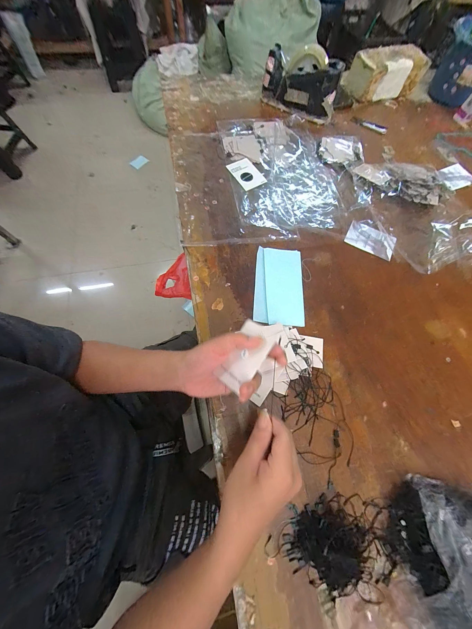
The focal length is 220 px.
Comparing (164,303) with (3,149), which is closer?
(164,303)

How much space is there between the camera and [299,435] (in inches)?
12.94

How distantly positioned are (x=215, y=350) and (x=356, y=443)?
0.261m

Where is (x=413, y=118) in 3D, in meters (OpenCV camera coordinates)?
(0.521, -0.577, 0.651)

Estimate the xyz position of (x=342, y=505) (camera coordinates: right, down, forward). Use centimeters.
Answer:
(14.3, 25.6, 29.6)

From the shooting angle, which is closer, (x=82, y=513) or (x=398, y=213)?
(x=82, y=513)

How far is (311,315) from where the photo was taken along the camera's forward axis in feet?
1.324

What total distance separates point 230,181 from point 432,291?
0.494 m

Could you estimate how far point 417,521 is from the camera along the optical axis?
0.282 m

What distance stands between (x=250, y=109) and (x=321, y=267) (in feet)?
1.776

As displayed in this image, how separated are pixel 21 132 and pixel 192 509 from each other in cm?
228.5

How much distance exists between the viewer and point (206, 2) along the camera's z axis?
4.290ft

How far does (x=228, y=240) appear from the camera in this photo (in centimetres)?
45.6

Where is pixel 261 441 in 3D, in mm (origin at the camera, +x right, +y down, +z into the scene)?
(28, 136, 238)

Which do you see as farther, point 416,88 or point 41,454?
point 416,88

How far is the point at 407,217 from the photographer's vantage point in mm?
499

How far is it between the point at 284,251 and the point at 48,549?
0.499 meters

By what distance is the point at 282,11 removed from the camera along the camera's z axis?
1.271m

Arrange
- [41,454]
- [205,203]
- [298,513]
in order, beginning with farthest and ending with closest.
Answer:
1. [205,203]
2. [298,513]
3. [41,454]

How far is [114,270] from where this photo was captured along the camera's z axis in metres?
1.250

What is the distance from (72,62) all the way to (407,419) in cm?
271.7

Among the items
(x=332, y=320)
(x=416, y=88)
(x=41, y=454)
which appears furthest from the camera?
(x=416, y=88)

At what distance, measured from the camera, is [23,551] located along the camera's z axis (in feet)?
0.615
